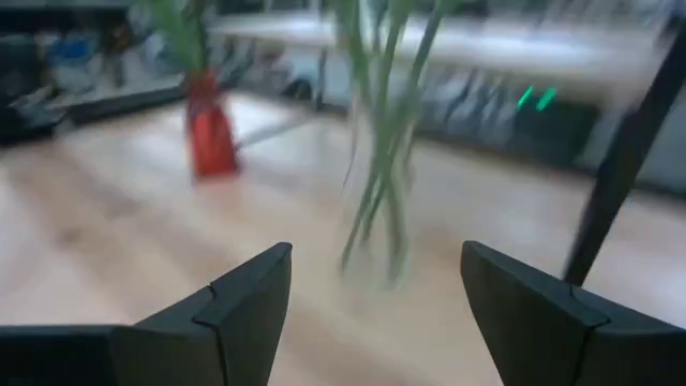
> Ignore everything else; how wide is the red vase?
~4.4 centimetres
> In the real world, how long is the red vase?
~10.8 centimetres
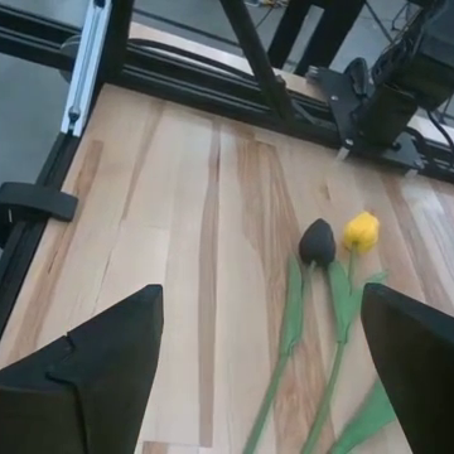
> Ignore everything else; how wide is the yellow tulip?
~4.3 centimetres
